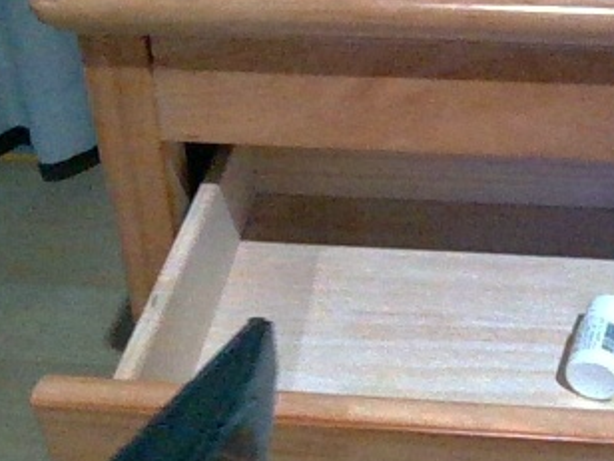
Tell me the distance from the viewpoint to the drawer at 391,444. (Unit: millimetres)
288 mm
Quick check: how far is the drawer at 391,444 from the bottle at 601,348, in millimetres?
172 mm
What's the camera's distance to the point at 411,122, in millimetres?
404 mm
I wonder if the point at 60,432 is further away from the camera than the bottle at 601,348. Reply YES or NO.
NO
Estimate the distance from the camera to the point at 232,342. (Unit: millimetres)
97 mm
